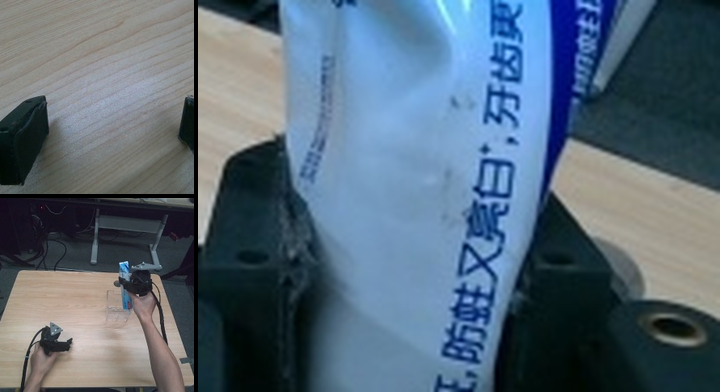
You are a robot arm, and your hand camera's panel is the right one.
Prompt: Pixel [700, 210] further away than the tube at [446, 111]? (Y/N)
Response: Y

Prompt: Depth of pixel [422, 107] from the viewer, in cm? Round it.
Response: Approx. 8 centimetres

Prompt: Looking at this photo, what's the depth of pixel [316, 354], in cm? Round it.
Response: Approx. 8 centimetres

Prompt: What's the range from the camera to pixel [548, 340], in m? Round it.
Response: Approx. 0.08 metres

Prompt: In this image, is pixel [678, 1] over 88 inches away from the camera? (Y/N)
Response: N

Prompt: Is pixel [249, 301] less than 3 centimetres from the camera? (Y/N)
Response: N

